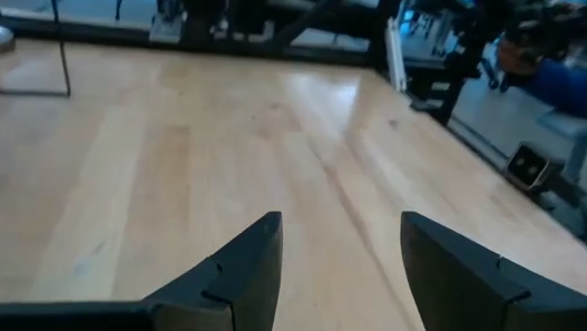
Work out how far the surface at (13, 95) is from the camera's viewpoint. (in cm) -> 42.7 centimetres
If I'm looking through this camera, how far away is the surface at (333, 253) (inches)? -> 11.4 inches
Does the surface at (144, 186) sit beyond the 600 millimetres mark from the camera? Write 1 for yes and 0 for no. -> 0
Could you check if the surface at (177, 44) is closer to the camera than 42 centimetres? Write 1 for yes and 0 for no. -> 0
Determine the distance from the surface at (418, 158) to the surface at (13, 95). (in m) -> 0.488 metres
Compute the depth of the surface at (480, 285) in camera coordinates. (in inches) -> 2.5 inches
